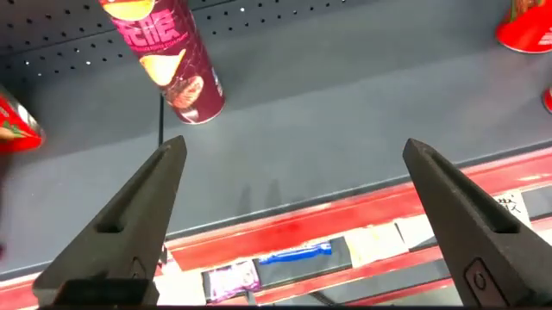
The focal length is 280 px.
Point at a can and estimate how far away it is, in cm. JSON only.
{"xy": [153, 22], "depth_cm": 23.7}
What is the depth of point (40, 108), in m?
0.40
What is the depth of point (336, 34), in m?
0.40
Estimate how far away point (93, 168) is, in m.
0.33
